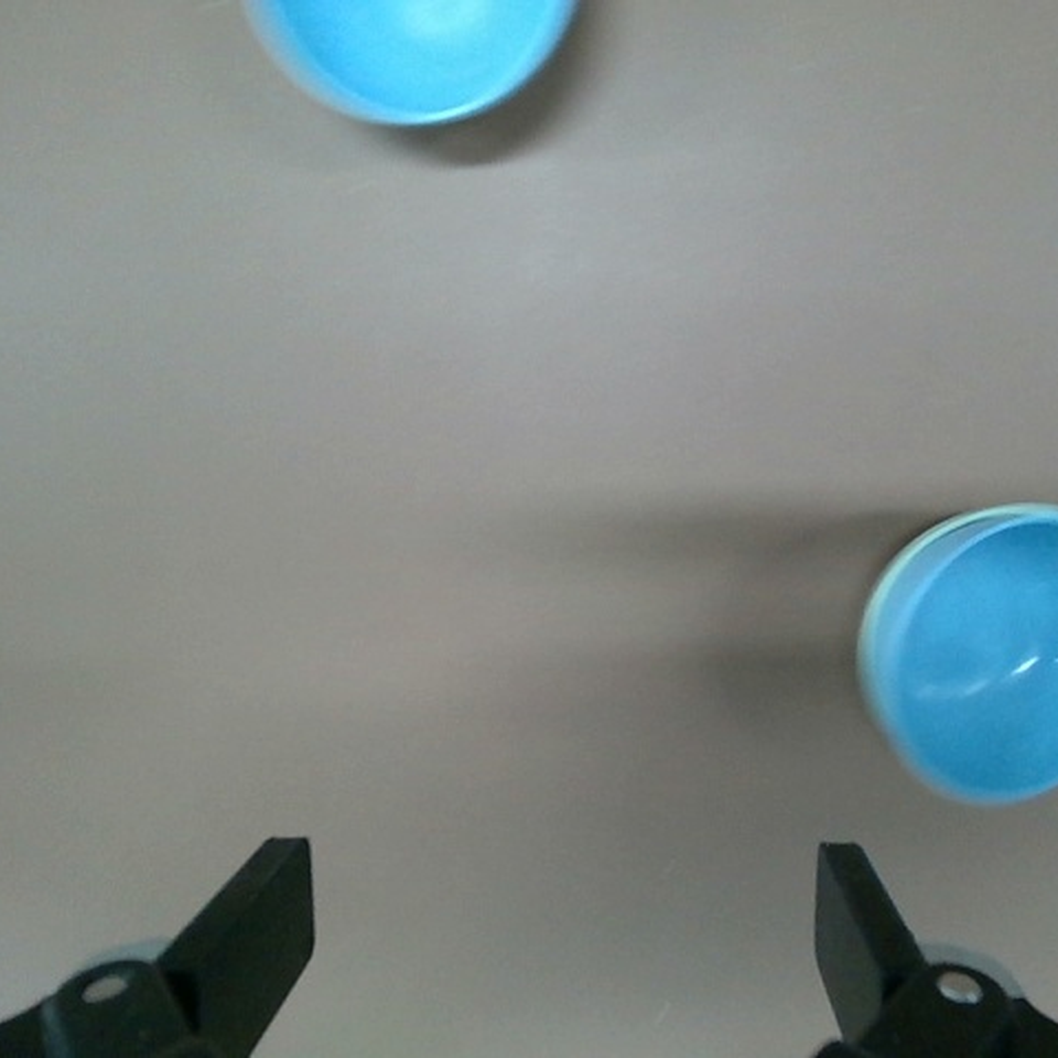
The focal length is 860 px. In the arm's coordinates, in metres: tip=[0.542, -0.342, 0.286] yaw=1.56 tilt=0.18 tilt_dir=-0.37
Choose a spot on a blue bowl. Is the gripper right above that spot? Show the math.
Blue bowl: at (1021, 655)
Going straight down, the gripper lands at: (635, 517)
Offset right in the picture ≈ 0.197 m
Offset up in the picture ≈ -0.070 m
Picture right, in the arm's axes = (cos(yaw), sin(yaw)) = (cos(1.56), sin(1.56)) = (0.011, 1.000)
Picture up, in the arm's axes = (-sin(yaw), cos(yaw)) = (-1.000, 0.011)
Move = offset right × picture right + offset up × picture up = 0.197 × (0.011, 1.000) + (-0.070) × (-1.000, 0.011) = (0.072, 0.196) m
Target = tip + move = (0.542, -0.342) + (0.072, 0.196) = (0.614, -0.146) m
Length of the move = √(0.072² + 0.196²) = 0.209 m
Lined up (within 0.02 m)? 0.209 ≥ 0.02, so no
